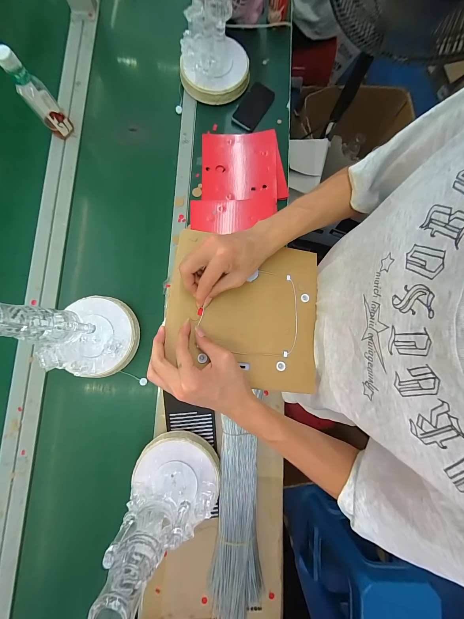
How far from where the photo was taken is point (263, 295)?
36.6 centimetres

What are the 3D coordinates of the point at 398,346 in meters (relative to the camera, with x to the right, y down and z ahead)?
(0.139, 0.030, 0.204)

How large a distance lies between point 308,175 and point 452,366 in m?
0.876

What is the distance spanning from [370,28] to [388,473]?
0.804 metres

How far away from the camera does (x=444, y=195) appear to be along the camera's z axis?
0.646 ft

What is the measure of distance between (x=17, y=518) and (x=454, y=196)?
3.306ft

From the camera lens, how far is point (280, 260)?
0.383 meters

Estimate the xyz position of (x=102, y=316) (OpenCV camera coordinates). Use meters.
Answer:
(-0.340, 0.019, 0.644)

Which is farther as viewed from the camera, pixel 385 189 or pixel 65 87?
pixel 65 87

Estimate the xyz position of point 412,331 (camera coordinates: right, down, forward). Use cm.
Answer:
(14.2, 1.8, 19.3)

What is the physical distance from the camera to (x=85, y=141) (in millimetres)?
778

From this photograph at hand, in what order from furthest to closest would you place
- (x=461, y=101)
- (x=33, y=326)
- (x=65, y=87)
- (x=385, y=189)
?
(x=65, y=87) > (x=33, y=326) > (x=385, y=189) > (x=461, y=101)

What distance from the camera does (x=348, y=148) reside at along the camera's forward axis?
1.282 meters

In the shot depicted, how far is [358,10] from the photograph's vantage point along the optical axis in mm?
487

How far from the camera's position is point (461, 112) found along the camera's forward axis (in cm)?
22.6

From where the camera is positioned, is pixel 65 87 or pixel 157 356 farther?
pixel 65 87

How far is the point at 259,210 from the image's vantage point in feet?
2.256

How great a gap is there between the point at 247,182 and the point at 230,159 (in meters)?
0.094

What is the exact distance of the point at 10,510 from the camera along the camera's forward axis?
59.9cm

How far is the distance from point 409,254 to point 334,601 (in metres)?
1.685

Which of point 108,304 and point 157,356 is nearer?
point 157,356

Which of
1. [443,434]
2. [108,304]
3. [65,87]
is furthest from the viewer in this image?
[65,87]

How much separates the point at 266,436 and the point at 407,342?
19.1 centimetres
